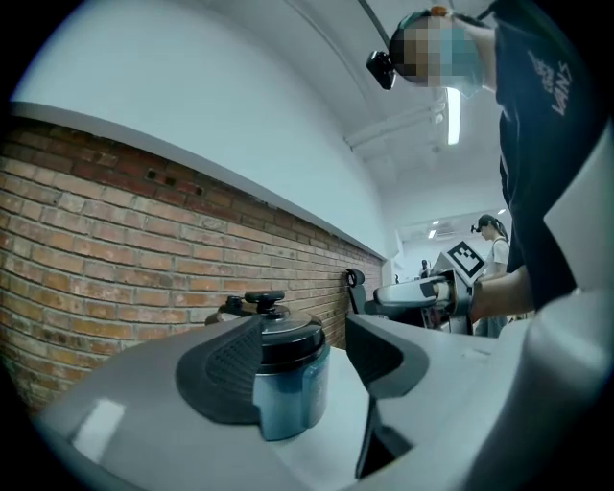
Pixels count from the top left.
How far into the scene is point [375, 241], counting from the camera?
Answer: approximately 188.8 cm
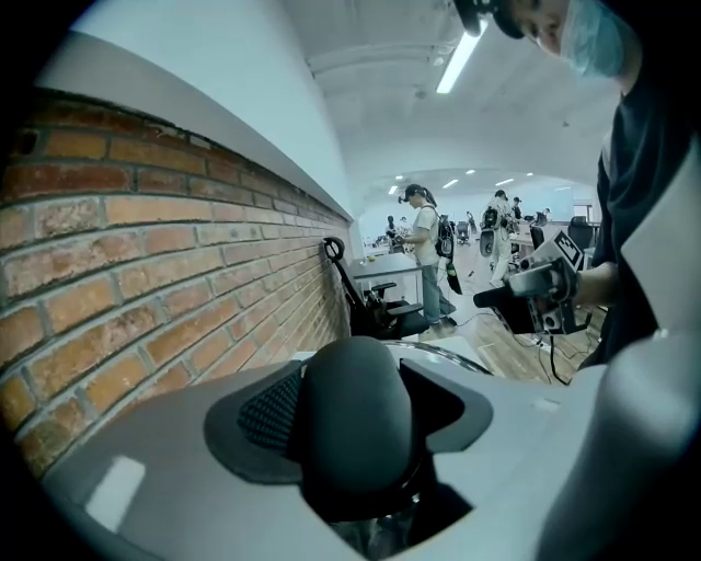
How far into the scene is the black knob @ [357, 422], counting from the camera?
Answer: approximately 6.9 cm
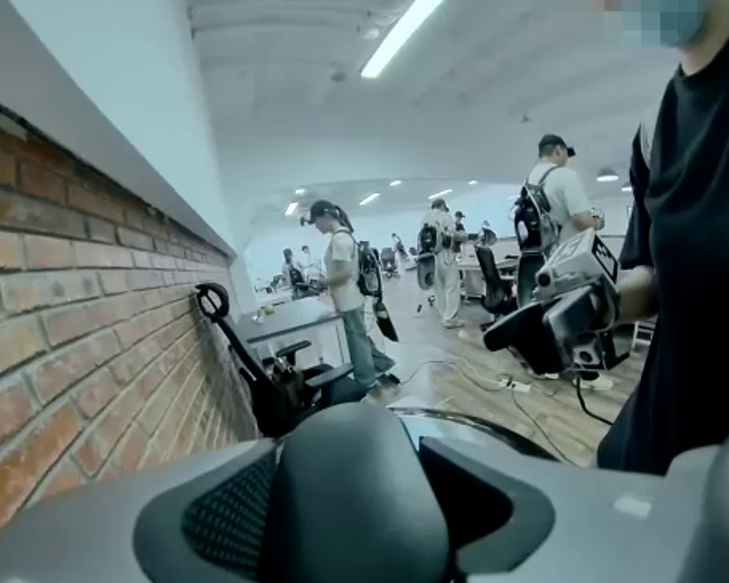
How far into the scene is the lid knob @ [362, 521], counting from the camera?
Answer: approximately 6.2 cm
